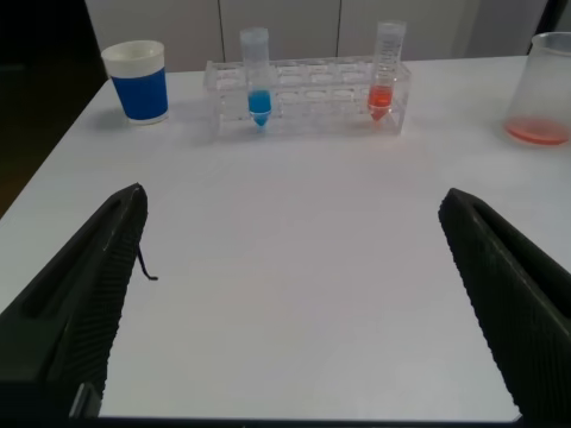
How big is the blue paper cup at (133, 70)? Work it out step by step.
Actual size ≈ 10.5 cm
Edges: (131, 42), (137, 122)
Size in pixels = √((137 − 131)² + (122 − 42)²) = 80 px
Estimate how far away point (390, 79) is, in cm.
44.3
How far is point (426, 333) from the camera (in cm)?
27.0
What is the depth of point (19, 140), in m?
2.115
